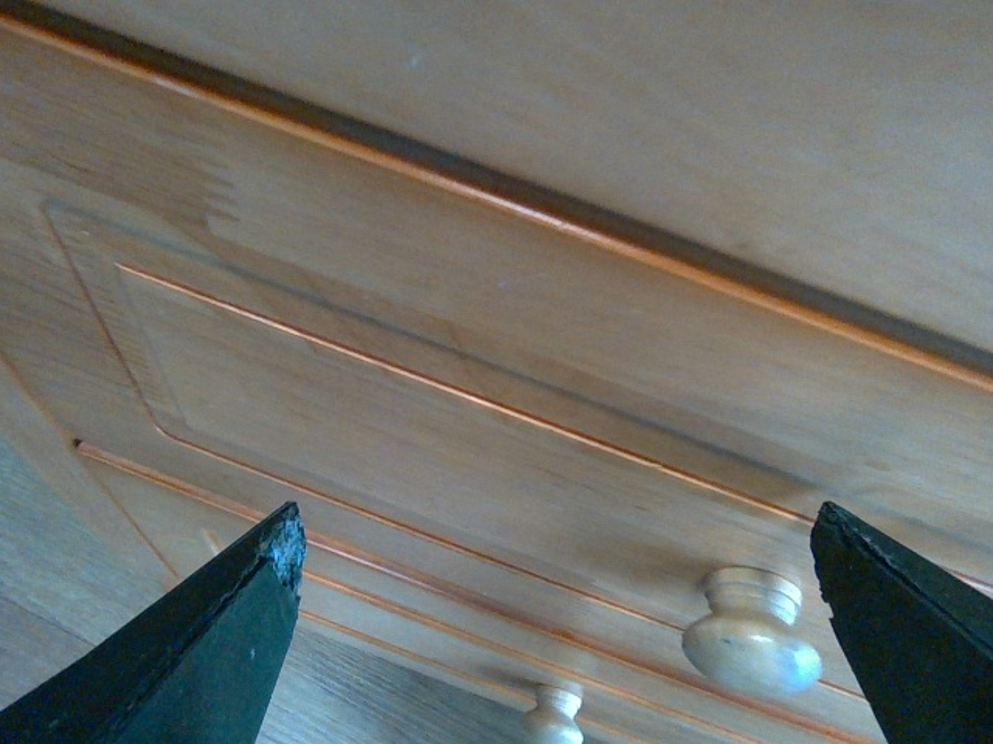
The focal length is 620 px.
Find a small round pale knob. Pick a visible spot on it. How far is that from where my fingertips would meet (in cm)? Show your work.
Where the fingertips would meet: pixel (546, 518), depth ~ 10.0 cm
Small round pale knob: pixel (747, 647), depth ~ 10.8 cm
Forward = object depth - fingertip depth = 10.8 - 10.0 = 0.8 cm
Right of the fingertips ~ 3.6 cm
Down from the fingertips ~ 2.5 cm
Distance = sqrt(forward**2 + right**2 + down**2) = sqrt(0.8**2 + 3.6**2 + 2.5**2) = 4.5 cm
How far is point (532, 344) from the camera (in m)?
0.08
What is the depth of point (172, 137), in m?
0.07
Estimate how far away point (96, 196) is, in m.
0.09
